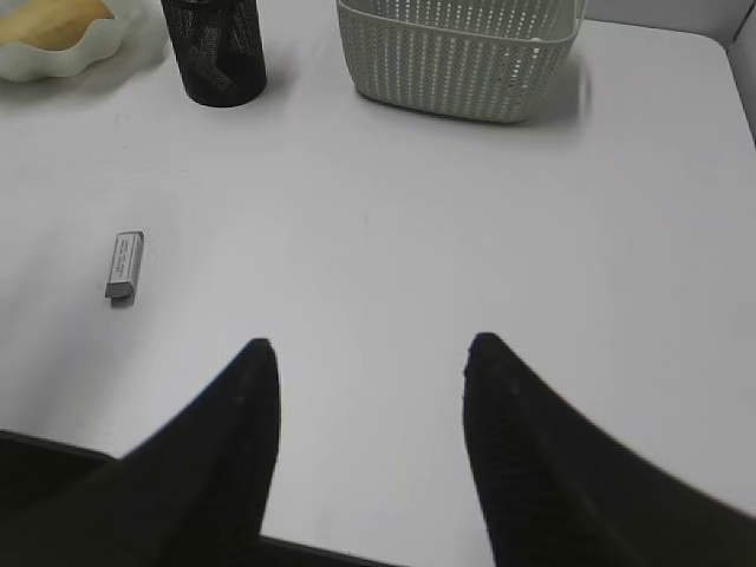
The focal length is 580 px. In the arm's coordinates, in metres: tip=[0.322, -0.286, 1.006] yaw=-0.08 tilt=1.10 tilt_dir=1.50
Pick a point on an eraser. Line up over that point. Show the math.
Eraser: at (124, 266)
Where the gripper would land: below the image
Gap right in the image: about -0.170 m
Gap up in the image: about 0.193 m
Image right, in the arm's axes = (cos(yaw), sin(yaw)) = (cos(-0.08), sin(-0.08)) = (0.997, -0.080)
Image up, in the arm's axes = (-sin(yaw), cos(yaw)) = (0.080, 0.997)
Move = gap right * image right + gap up * image up = -0.170 * (0.997, -0.080) + 0.193 * (0.080, 0.997) = (-0.154, 0.206) m
Goal = tip + move = (0.322, -0.286) + (-0.154, 0.206) = (0.168, -0.080) m
Length of the move = sqrt((-0.154)^2 + 0.206^2) = 0.257 m
Lined up before the move (within 0.02 m)? 0.257 >= 0.02, so no
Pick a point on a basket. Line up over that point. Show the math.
Basket: at (455, 60)
Where the gripper would land: below the image
Gap right in the image: about 0.068 m
Gap up in the image: about 0.360 m
Image right, in the arm's axes = (cos(yaw), sin(yaw)) = (cos(-0.08), sin(-0.08)) = (0.997, -0.080)
Image up, in the arm's axes = (-sin(yaw), cos(yaw)) = (0.080, 0.997)
Move = gap right * image right + gap up * image up = 0.068 * (0.997, -0.080) + 0.360 * (0.080, 0.997) = (0.097, 0.353) m
Goal = tip + move = (0.322, -0.286) + (0.097, 0.353) = (0.419, 0.067) m
Length of the move = sqrt(0.097^2 + 0.353^2) = 0.366 m
Lined up before the move (within 0.02 m)? 0.366 >= 0.02, so no
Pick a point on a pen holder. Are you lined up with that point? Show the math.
Pen holder: at (215, 53)
Where the gripper would land: below the image
Gap right in the image: about -0.128 m
Gap up in the image: about 0.386 m
Image right, in the arm's axes = (cos(yaw), sin(yaw)) = (cos(-0.08), sin(-0.08)) = (0.997, -0.080)
Image up, in the arm's axes = (-sin(yaw), cos(yaw)) = (0.080, 0.997)
Move = gap right * image right + gap up * image up = -0.128 * (0.997, -0.080) + 0.386 * (0.080, 0.997) = (-0.097, 0.395) m
Goal = tip + move = (0.322, -0.286) + (-0.097, 0.395) = (0.225, 0.109) m
Length of the move = sqrt((-0.097)^2 + 0.395^2) = 0.407 m
Lined up (within 0.02 m)? 0.407 >= 0.02, so no
